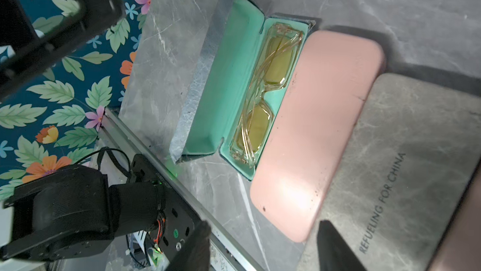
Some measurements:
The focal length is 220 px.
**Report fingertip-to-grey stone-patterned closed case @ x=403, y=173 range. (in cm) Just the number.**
10

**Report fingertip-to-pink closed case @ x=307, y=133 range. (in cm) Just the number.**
10

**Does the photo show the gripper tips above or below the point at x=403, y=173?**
below

